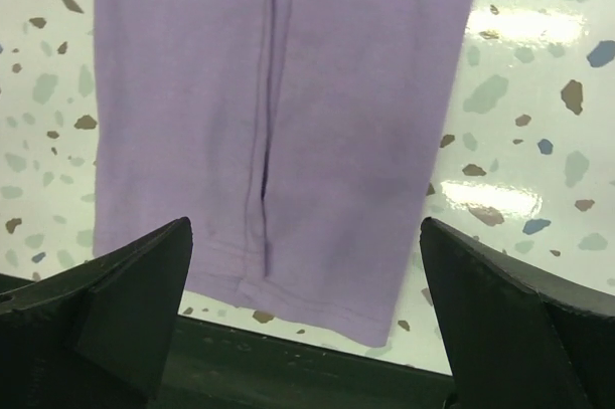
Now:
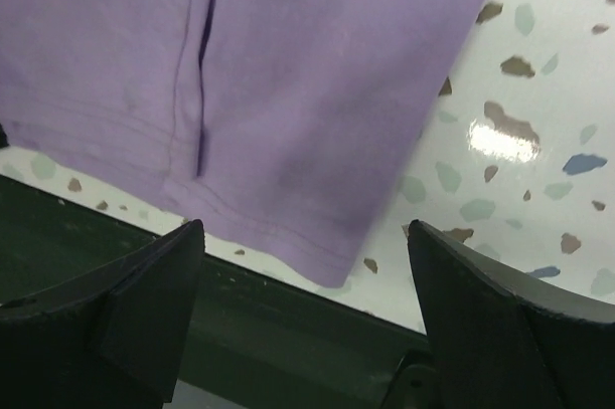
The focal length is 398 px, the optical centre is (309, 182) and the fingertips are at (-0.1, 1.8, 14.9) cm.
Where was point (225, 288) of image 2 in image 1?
[292, 364]
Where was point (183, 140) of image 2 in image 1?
[253, 251]
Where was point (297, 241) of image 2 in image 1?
[345, 314]
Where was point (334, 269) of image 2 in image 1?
[376, 332]
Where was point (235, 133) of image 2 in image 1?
[290, 241]
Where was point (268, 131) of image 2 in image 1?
[314, 236]
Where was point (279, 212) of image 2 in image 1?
[328, 293]
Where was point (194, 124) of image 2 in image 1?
[260, 239]
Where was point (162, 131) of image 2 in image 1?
[236, 247]
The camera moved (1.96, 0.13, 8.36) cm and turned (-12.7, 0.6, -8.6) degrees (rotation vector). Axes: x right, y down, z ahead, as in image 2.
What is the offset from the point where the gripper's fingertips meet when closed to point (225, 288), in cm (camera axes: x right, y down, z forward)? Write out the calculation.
Same point in image 1: (292, 364)
Lens distortion: small
Without the rotation = (292, 364) rotated by (12.7, -0.6, 8.6) degrees = (270, 262)
Parallax in x = 270 − 225 = 45 px
Pixels from centre = 270 − 309 = -39 px
Depth = (focal length × move right − pixels from centre × move ahead) / parallax = (398 × 1.96 − (-39) × 8.36) / 45 = (780.08 − (-326.04)) / 45 = 1106.12 / 45 = 24.6 cm
Right of the camera = (x − centre x) × depth / focal length = (225 − 309) × 24.6 / 398 = -5.2 cm
Down from the camera = (y − centre y) × depth / focal length = (288 − 182) × 24.6 / 398 = 6.6 cm
From the fingertips = (right, down, depth) − fingertips = (-5.2, 6.6, 24.6) − (-0.1, 1.8, 14.9) = (-5.1, 4.8, 9.7) cm
Between the fingers? no
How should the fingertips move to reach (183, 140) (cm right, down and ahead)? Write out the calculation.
Same point in image 1: (253, 251)
Lens distortion: small
Without the rotation = (253, 251) rotated by (12.7, -0.6, 8.6) degrees = (246, 153)
Parallax in x = 246 − 183 = 63 px
Pixels from centre = 246 − 309 = -63 px
Depth = (focal length × move right − pixels from centre × move ahead) / parallax = (398 × 1.96 − (-63) × 8.36) / 63 = (780.08 − (-526.68)) / 63 = 1306.76 / 63 = 20.7 cm
Right of the camera = (x − centre x) × depth / focal length = (183 − 309) × 20.7 / 398 = -6.6 cm
Down from the camera = (y − centre y) × depth / focal length = (140 − 182) × 20.7 / 398 = -2.2 cm
From the fingertips = (right, down, depth) − fingertips = (-6.6, -2.2, 20.7) − (-0.1, 1.8, 14.9) = (-6.5, -4.0, 5.8) cm
Between the fingers? no
